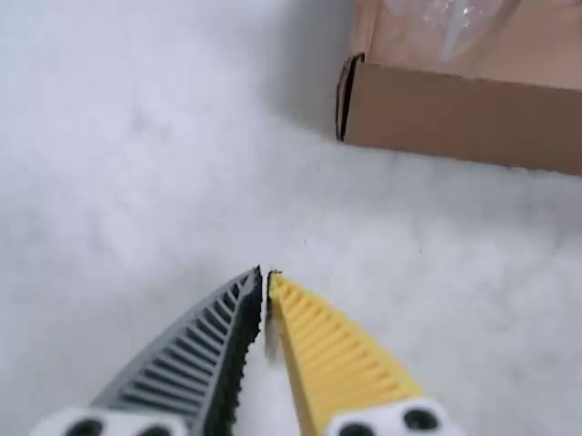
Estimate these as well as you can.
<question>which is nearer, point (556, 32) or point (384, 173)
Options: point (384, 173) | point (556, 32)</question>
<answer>point (384, 173)</answer>
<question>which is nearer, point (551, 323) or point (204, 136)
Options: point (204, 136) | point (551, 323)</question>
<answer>point (551, 323)</answer>
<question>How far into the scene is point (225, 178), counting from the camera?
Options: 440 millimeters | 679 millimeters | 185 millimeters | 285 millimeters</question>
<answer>185 millimeters</answer>
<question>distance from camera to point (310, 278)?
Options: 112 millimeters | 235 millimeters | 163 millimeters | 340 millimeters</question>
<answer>163 millimeters</answer>
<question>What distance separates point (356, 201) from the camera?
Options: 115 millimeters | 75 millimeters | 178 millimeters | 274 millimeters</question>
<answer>178 millimeters</answer>
